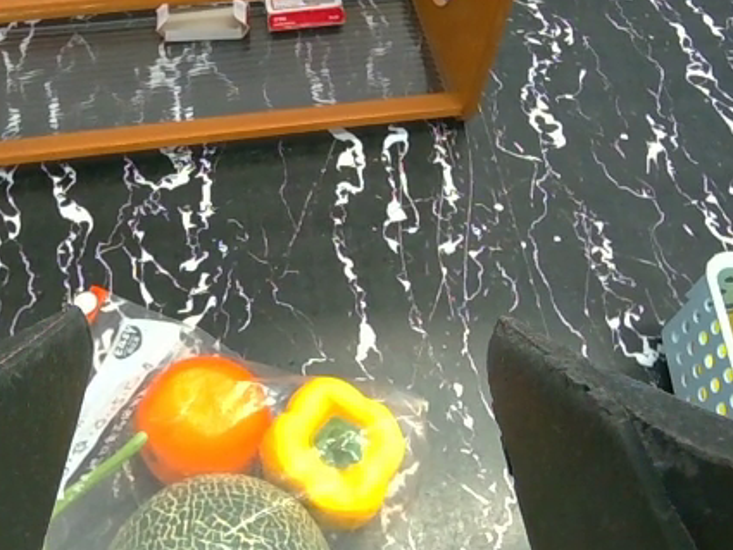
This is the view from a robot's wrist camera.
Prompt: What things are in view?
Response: Clear bag, yellow pepper, round orange item, netted melon, small boxes, wooden-framed shelf, perforated basket, gripper jaws

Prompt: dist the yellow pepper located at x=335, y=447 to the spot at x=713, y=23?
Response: 22.2 in

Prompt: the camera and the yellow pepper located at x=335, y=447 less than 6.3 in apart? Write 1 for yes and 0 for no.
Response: 0

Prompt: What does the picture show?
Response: Open dark gripper jaws are above a black marbled surface with a clear bag of produce, a wooden-framed rack or shelf, small boxes and part of a perforated basket.

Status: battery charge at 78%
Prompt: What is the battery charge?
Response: 78%

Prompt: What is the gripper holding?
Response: The gripper isn't holding anything; its jaws are open.

